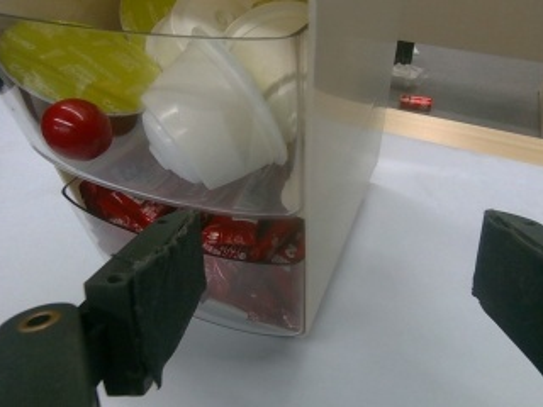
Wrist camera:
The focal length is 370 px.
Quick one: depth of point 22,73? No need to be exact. 0.13 metres
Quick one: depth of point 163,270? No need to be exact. 0.08 metres
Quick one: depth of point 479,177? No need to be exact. 0.29 metres
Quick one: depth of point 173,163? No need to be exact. 0.12 metres
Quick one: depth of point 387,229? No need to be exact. 0.26 metres
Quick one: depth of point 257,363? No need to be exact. 0.19 metres
